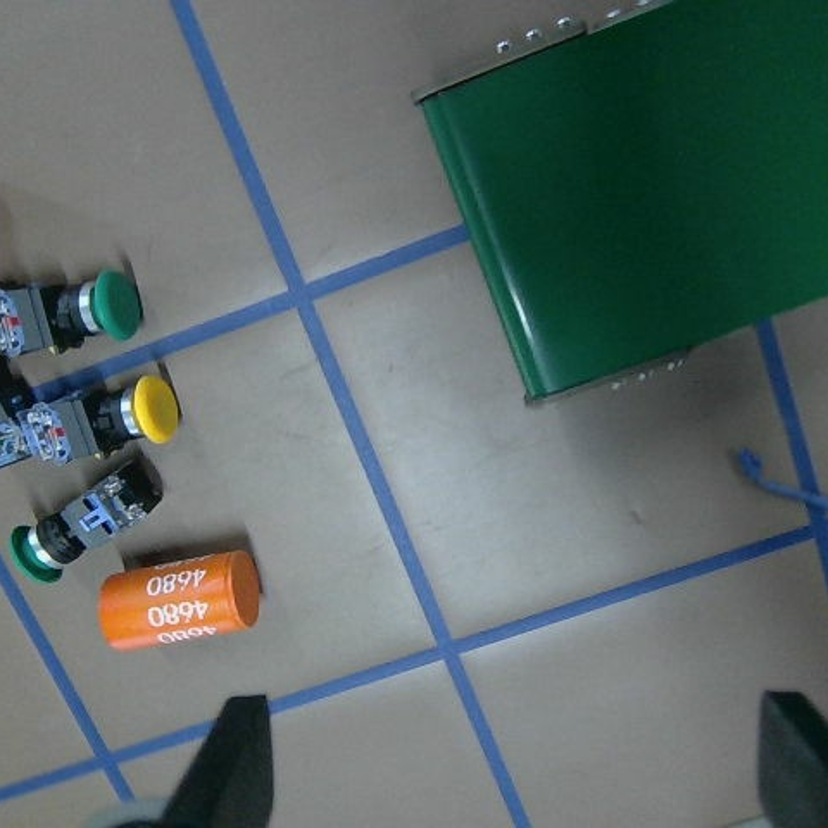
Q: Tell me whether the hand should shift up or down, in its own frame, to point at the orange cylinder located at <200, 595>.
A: down
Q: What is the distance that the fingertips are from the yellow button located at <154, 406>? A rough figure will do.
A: 0.33 m
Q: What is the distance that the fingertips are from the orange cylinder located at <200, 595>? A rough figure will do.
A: 0.32 m
